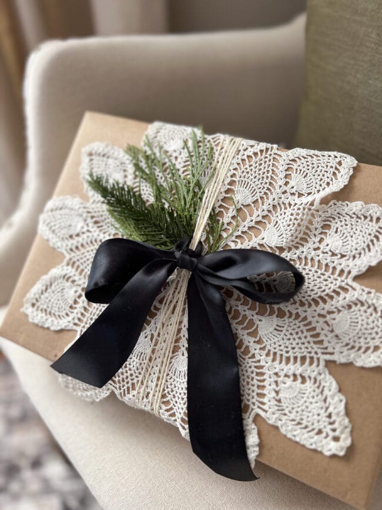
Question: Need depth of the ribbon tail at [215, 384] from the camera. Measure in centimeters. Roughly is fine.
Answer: Roughly 52 centimeters.

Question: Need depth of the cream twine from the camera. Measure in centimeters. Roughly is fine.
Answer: Roughly 56 centimeters.

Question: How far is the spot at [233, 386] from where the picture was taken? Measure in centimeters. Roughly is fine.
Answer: Roughly 52 centimeters.

